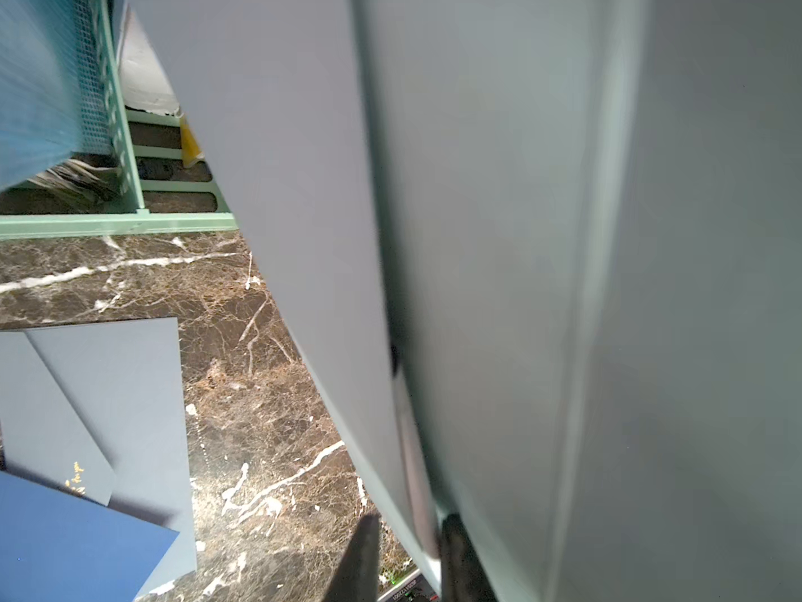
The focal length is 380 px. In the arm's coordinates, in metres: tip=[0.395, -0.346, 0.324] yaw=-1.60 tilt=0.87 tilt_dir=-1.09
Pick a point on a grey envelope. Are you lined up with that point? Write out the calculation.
Grey envelope: at (87, 382)
Where the gripper would land, going straight down: (140, 363)
Offset right in the picture ≈ -0.034 m
Offset up in the picture ≈ -0.009 m
Picture right, in the arm's axes = (cos(yaw), sin(yaw)) = (cos(-1.60), sin(-1.60)) = (-0.029, -1.000)
Picture up, in the arm's axes = (-sin(yaw), cos(yaw)) = (1.000, -0.029)
Move = offset right · picture right + offset up · picture up = -0.034 · (-0.029, -1.000) + (-0.009) · (1.000, -0.029) = (-0.008, 0.034) m
New position = tip + move = (0.395, -0.346) + (-0.008, 0.034) = (0.387, -0.312) m
Length of the move = √((-0.008)² + 0.034²) = 0.035 m
Lined up (within 0.02 m)? 0.035 ≥ 0.02, so no
